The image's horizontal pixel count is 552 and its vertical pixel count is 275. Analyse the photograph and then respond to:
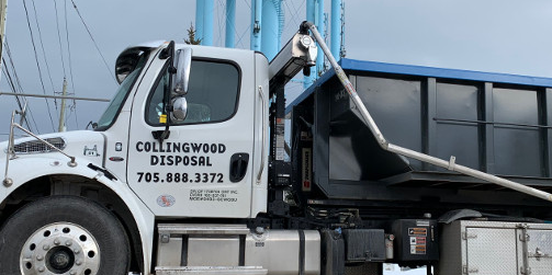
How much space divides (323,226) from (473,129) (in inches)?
79.6

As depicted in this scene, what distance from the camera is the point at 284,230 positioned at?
731 cm

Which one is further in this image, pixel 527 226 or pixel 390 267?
pixel 390 267

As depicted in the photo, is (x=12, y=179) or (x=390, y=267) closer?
(x=12, y=179)

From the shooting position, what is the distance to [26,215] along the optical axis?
6.51 meters

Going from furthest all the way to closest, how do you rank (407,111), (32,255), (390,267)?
1. (390,267)
2. (407,111)
3. (32,255)

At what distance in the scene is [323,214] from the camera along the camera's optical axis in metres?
7.90

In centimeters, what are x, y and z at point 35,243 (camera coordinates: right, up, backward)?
(-215, -95, -645)

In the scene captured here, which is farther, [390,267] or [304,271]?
[390,267]

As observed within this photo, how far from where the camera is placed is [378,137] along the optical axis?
23.5 ft

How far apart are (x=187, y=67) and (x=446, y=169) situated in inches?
120

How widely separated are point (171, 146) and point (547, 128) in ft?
14.0

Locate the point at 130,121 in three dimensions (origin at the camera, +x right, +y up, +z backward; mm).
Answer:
(-1454, 167, -7085)

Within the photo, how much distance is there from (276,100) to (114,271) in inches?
108

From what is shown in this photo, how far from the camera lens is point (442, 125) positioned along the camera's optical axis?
7613 millimetres

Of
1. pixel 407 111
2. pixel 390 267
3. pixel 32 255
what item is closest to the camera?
pixel 32 255

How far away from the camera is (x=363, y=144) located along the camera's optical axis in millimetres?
7715

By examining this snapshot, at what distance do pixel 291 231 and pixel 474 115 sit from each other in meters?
2.47

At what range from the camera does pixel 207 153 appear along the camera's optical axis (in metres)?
7.10

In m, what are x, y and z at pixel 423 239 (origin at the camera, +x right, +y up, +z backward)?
(1.63, -1.13, -7.61)

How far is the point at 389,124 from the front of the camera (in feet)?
24.6

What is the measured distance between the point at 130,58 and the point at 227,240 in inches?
90.7

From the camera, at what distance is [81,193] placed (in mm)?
7119
